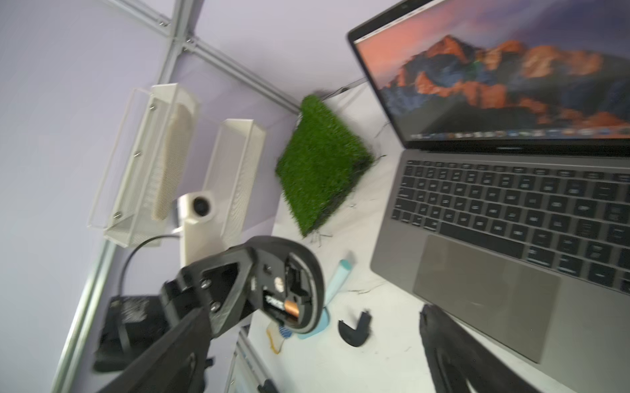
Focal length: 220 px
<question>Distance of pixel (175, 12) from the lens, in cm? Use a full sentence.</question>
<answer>Pixel (175, 12) has a depth from the camera of 48.5 centimeters.</answer>
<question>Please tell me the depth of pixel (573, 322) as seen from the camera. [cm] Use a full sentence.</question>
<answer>From the viewpoint of this photo, pixel (573, 322) is 22.2 centimeters away.</answer>
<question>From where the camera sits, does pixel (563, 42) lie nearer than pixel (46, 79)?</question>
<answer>yes</answer>
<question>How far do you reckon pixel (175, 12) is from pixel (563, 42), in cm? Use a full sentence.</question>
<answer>The estimated distance from pixel (563, 42) to pixel (175, 12) is 65.0 centimeters.</answer>
